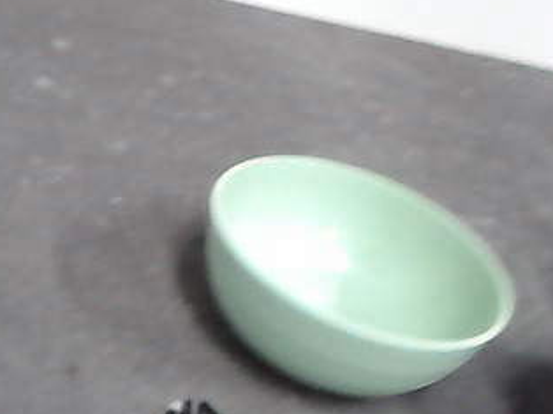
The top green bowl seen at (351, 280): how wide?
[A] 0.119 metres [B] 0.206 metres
[A]
